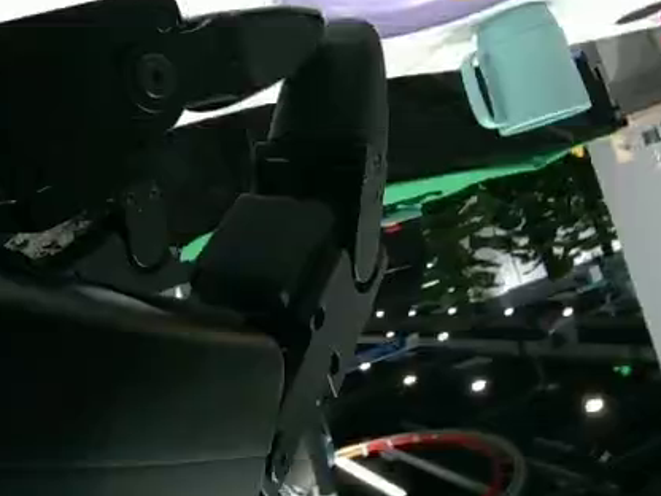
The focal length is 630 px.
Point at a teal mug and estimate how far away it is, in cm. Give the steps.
Position in the image: (536, 88)
Edge pixels: (466, 90), (569, 52)
Span in pixels = √((569 - 466)² + (90 - 52)²) = 110 px
Actual span ≈ 8.7 cm
Distance from the camera = focal length · actual span / span in pixels = 630 · 8.7 / 110 = 49.8 cm
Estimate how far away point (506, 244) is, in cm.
412.6
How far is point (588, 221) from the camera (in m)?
3.923
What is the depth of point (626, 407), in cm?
392.8
